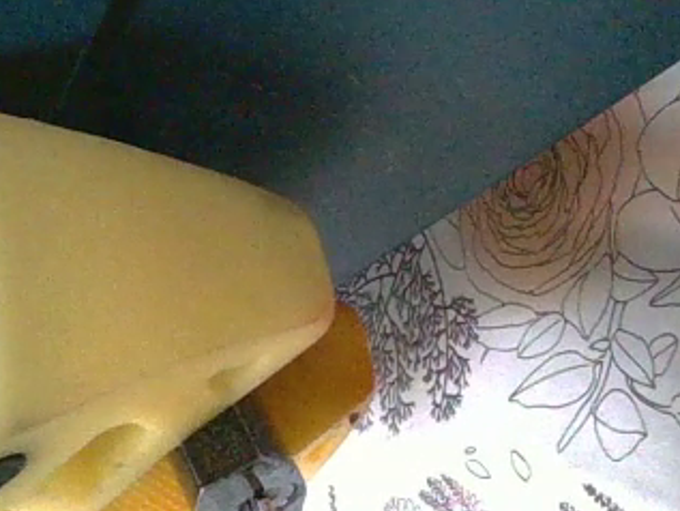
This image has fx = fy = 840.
Query: Say which is nearer to the lens: the tiny dark grey padlock seen at <243, 499> or pixel <438, 413>.
(a) pixel <438, 413>
(b) the tiny dark grey padlock seen at <243, 499>
Result: (b) the tiny dark grey padlock seen at <243, 499>
Query: how far away is pixel <595, 183> from the camera in this shot
(a) 13 cm
(b) 21 cm
(c) 56 cm
(d) 34 cm
Result: (a) 13 cm
Query: distance from camera to pixel <389, 220>?
(a) 12 cm
(b) 6 cm
(c) 45 cm
(d) 23 cm
Result: (a) 12 cm
Query: Estimate the distance from the camera to pixel <43, 140>.
(a) 31 cm
(b) 63 cm
(c) 8 cm
(d) 16 cm
Result: (c) 8 cm
Query: How far is pixel <279, 215> from where the picture was taken?
(a) 14 cm
(b) 9 cm
(c) 6 cm
Result: (b) 9 cm
Query: Give me the range from the camera to pixel <108, 155>.
(a) 12 cm
(b) 8 cm
(c) 19 cm
Result: (b) 8 cm
Query: What depth does the camera see pixel <496, 35> at?
(a) 1 cm
(b) 2 cm
(c) 4 cm
(d) 8 cm
Result: (d) 8 cm
Query: So how far is pixel <389, 220> from the tiny dark grey padlock seen at <243, 499>?
(a) 18 cm
(b) 4 cm
(c) 9 cm
Result: (b) 4 cm
